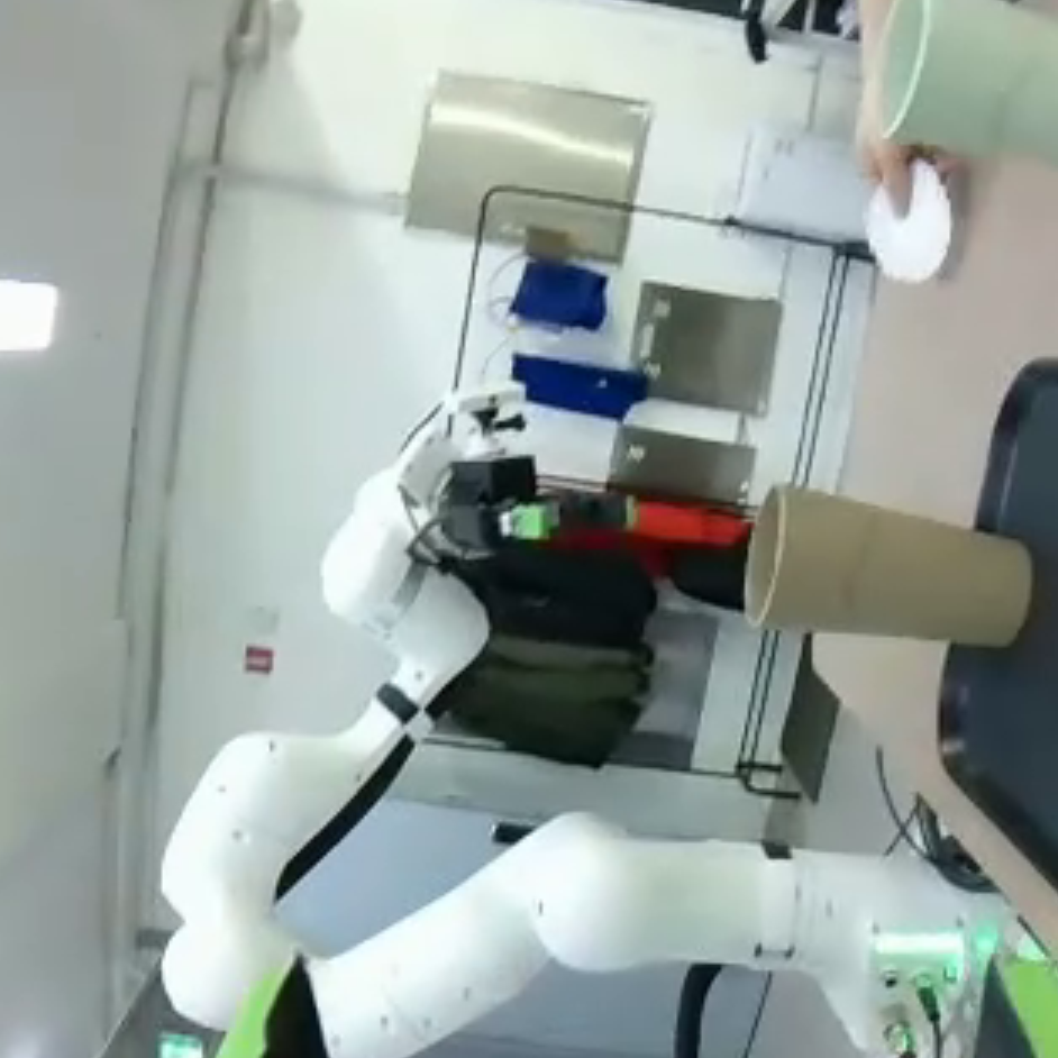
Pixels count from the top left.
Would pulling the tan cup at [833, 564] to the left bring it closer to the centre of the photo? yes
If this photo were printed across a two-page spread, which page would the tan cup be on, left or right? right
